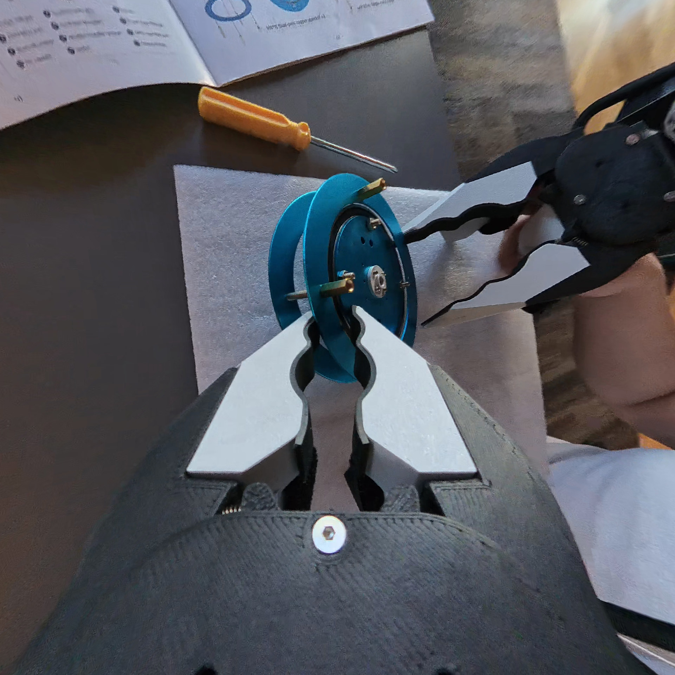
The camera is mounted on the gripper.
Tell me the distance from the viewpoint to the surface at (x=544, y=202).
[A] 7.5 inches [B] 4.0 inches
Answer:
A
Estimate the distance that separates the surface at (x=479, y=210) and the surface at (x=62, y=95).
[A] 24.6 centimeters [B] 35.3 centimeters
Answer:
A
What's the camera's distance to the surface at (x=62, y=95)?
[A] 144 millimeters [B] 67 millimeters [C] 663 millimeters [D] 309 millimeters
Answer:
A
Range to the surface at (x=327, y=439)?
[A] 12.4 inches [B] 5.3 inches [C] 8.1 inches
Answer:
C
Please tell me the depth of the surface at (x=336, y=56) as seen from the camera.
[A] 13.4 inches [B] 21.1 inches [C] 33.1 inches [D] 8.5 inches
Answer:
D
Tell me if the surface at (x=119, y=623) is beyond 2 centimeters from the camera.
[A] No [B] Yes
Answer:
B
